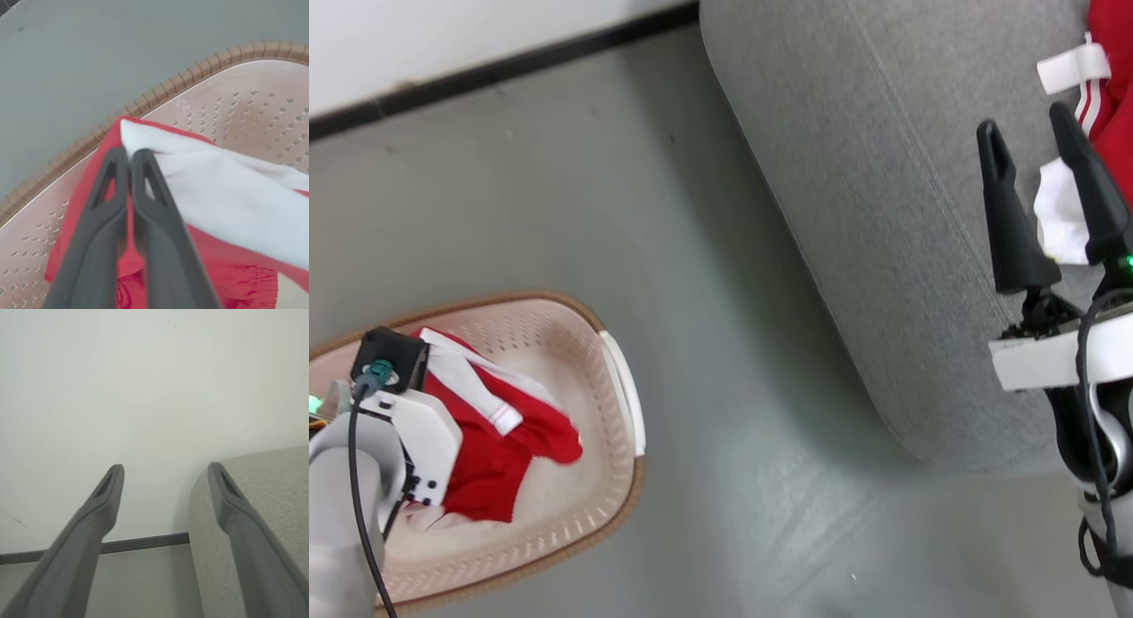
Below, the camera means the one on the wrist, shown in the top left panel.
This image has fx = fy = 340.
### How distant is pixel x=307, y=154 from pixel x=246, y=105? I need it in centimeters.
Around 5.2 centimeters.

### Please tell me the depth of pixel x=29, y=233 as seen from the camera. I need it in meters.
About 0.216 meters from the camera.

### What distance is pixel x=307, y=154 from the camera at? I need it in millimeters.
Looks like 227 millimeters.

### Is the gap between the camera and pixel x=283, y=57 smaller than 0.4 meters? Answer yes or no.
yes

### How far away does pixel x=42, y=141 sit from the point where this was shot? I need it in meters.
0.332 meters, roughly.

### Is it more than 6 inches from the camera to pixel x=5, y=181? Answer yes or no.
yes

